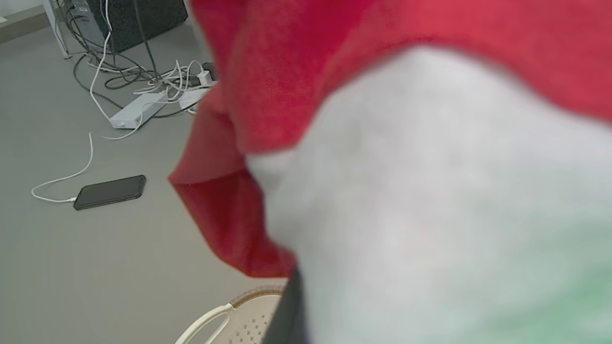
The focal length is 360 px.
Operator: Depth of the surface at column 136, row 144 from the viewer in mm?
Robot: 1135 mm
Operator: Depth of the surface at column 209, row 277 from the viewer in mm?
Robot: 709 mm
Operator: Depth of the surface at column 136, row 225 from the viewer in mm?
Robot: 861 mm
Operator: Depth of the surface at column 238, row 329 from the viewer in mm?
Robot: 493 mm
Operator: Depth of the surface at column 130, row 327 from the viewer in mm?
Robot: 657 mm
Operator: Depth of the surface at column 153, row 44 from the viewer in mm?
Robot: 1884 mm
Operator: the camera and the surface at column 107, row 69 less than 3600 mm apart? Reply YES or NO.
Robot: YES
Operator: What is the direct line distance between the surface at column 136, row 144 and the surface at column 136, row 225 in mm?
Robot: 362 mm
